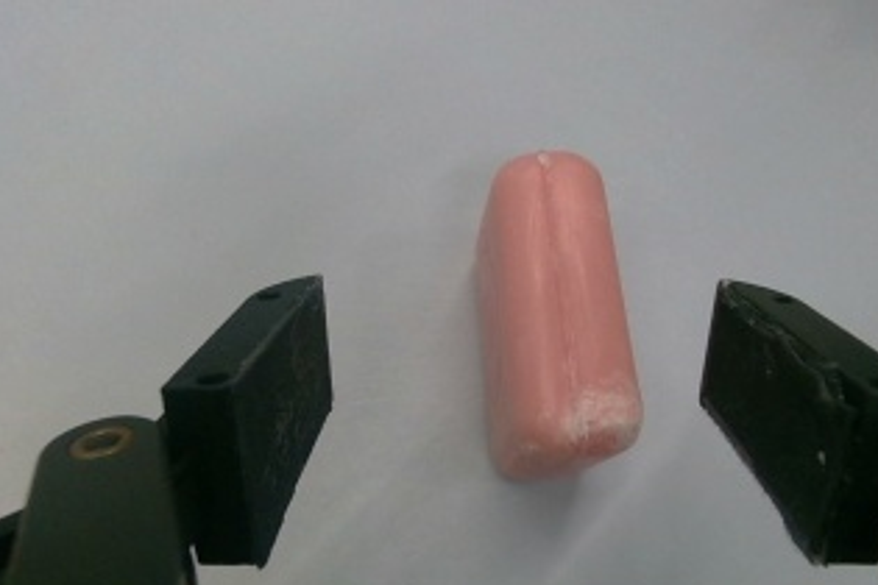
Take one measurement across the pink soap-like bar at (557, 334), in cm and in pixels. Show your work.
Actual span ≈ 7.9 cm
Endpoints: (544, 151), (568, 470)
Span in pixels = √((568 − 544)² + (470 − 151)²) = 320 px
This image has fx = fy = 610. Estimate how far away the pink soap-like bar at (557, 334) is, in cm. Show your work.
Distance = focal length × actual span / span in pixels = 610 × 7.9 / 320 = 15.1 cm
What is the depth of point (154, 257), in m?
0.189
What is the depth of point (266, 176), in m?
0.203
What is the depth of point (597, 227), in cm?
14.7
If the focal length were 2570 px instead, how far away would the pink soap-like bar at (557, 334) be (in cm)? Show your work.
Distance = focal length × actual span / span in pixels = 2570 × 7.9 / 320 = 63.4 cm
